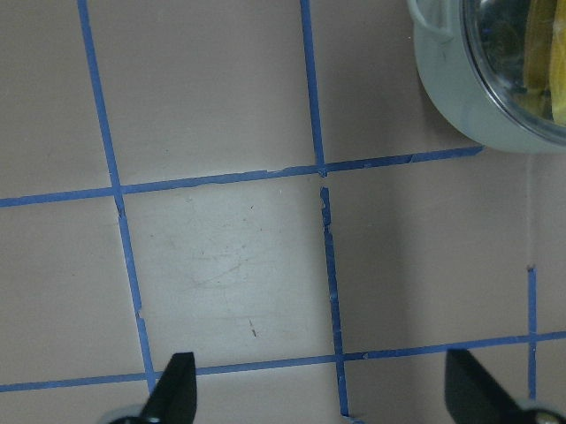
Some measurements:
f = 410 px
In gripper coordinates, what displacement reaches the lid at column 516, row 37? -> Right by 0.214 metres, then up by 0.204 metres, then forward by 0.261 metres.
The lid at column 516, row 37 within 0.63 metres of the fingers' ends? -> Yep.
